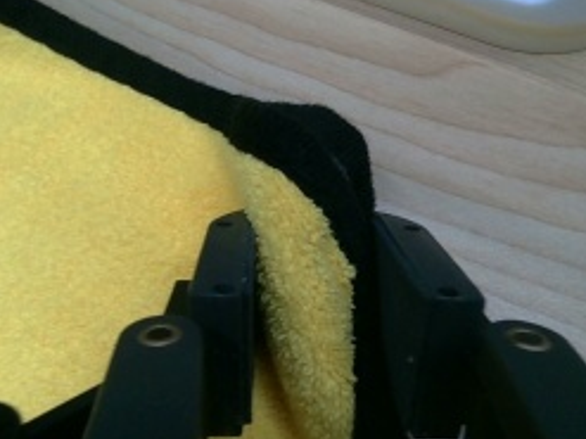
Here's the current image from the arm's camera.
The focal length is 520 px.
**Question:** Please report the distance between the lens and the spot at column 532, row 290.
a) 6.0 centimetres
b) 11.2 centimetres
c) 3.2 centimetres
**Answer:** b

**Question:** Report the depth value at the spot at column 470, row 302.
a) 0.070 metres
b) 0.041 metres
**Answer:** a

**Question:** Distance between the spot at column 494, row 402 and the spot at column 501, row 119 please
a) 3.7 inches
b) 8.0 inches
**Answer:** a

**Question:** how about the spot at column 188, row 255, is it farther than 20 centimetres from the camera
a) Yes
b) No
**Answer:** b

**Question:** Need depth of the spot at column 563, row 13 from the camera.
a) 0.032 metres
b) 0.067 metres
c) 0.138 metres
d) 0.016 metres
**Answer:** c

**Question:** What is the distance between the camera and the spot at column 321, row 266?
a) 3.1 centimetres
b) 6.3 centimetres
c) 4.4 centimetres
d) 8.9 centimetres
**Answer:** d

